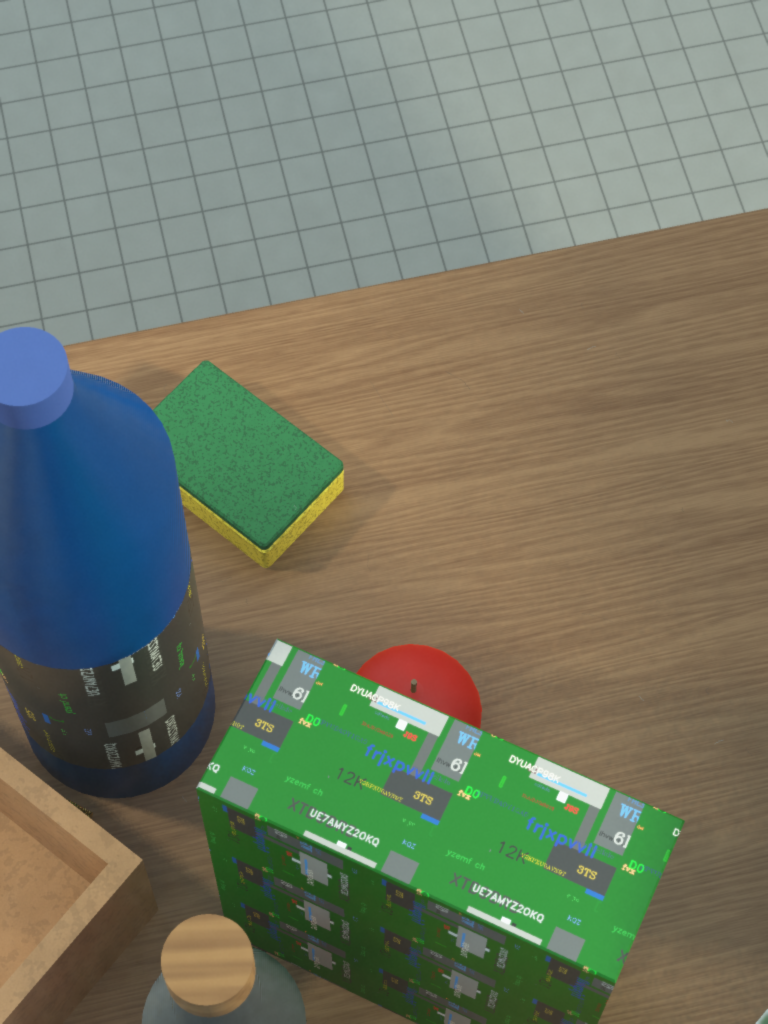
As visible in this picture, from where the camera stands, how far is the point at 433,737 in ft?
2.481

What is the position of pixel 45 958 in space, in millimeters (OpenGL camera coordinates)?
(-135, -178, -842)

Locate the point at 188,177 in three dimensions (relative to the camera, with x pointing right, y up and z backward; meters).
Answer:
(-0.175, 0.299, -1.883)

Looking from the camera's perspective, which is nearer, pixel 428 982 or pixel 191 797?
pixel 428 982

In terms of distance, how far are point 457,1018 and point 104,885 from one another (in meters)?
0.154

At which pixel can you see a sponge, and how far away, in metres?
[245,464], 0.996 metres

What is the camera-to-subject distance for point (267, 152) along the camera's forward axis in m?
1.896

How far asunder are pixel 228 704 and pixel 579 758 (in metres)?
0.163

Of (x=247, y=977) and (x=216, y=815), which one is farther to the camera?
(x=216, y=815)

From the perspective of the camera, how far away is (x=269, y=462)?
99.6 centimetres

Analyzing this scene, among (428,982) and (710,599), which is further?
(710,599)

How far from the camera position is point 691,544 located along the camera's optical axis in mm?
1009

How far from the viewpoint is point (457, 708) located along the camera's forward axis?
91.6cm

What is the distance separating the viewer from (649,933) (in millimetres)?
925

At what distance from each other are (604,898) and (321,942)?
16.9cm

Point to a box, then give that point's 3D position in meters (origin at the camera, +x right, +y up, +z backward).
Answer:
(423,853), at (0.014, -0.119, -0.737)

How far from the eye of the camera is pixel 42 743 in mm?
911

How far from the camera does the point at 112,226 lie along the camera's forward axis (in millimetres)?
1859

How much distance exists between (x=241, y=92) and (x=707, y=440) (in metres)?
0.999
